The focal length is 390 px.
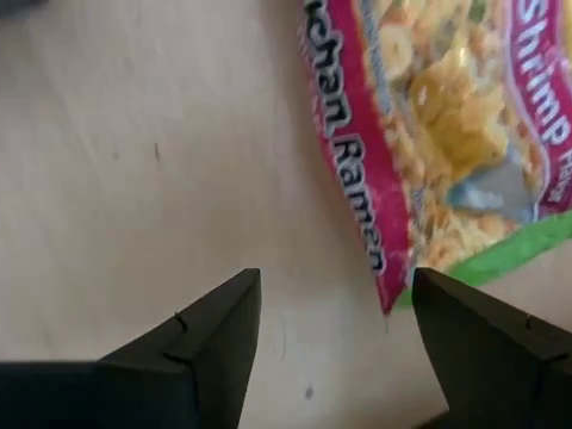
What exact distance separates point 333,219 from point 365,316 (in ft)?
0.130

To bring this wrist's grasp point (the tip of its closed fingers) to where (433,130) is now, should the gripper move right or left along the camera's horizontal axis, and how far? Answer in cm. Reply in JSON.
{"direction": "right", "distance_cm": 2.5}

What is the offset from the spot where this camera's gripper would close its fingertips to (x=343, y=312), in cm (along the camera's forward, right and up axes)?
(3.2, 0.7, -1.7)

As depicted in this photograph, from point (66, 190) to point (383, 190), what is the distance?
0.296 ft

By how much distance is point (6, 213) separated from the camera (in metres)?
0.111

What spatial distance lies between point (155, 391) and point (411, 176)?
78 millimetres

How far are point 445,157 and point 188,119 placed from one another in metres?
0.075

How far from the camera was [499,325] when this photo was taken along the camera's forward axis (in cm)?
6.7

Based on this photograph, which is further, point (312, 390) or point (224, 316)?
point (312, 390)

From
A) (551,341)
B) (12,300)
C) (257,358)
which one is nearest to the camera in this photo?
(551,341)

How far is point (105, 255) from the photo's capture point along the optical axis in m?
0.119

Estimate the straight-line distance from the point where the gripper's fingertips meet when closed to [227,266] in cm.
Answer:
3.9

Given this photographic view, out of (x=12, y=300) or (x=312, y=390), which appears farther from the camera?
(x=312, y=390)

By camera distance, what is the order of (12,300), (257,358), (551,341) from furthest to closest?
(257,358)
(12,300)
(551,341)

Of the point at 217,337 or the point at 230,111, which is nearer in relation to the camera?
the point at 217,337

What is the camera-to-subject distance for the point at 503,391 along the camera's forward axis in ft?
0.213

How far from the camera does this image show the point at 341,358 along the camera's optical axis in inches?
5.63

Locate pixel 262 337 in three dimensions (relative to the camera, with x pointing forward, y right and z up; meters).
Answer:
(0.135, -0.008, -0.043)

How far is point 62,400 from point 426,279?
0.082m

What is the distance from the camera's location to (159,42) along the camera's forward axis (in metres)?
0.113

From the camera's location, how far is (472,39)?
9.5cm

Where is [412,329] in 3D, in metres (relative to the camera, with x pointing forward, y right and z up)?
(0.148, 0.050, -0.045)

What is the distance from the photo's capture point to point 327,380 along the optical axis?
14.3cm

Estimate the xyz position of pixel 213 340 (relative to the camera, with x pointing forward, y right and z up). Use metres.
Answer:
(0.066, -0.012, -0.022)

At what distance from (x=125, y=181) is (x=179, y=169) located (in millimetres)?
16

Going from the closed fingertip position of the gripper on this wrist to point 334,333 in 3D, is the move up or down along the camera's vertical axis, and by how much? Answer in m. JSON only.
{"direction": "down", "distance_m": 0.024}

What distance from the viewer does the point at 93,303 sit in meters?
0.120
